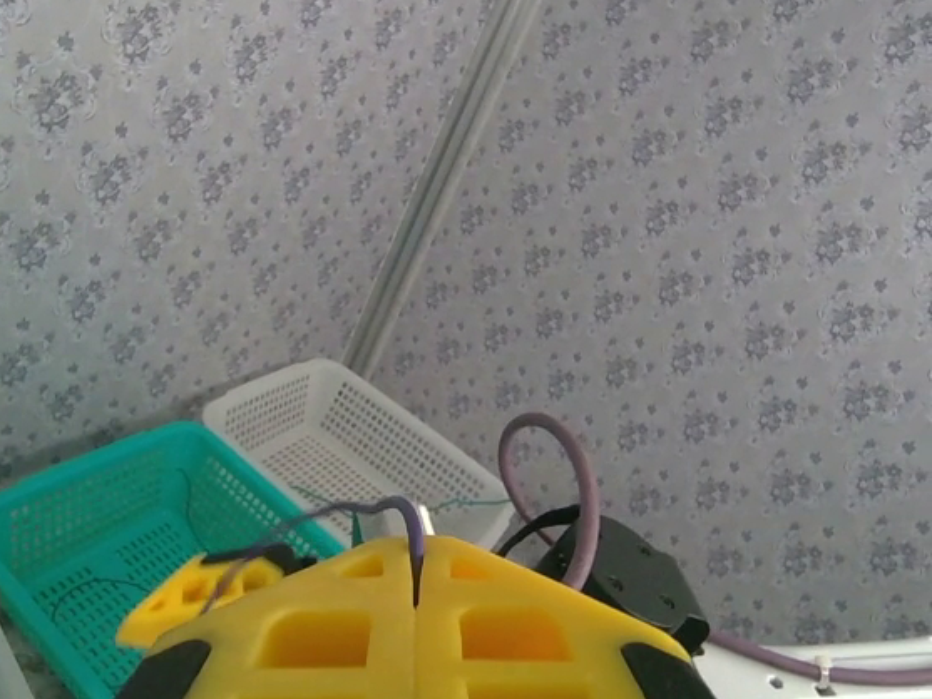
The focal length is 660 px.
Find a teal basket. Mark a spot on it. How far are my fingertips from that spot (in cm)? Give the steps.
Where the fingertips would meet: at (414, 575), depth ≈ 9.3 cm
Teal basket: at (79, 540), depth ≈ 65.1 cm
Forward = object depth − fingertip depth = 65.1 − 9.3 = 55.8 cm
Right of the fingertips ≈ -32.7 cm
Down from the fingertips ≈ 17.7 cm
Total distance = √(forward² + right² + down²) = √(55.8² + (-32.7)² + 17.7²) = 67.1 cm
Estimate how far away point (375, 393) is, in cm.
92.6
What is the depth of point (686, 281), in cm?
78.7
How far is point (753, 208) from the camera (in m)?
0.733
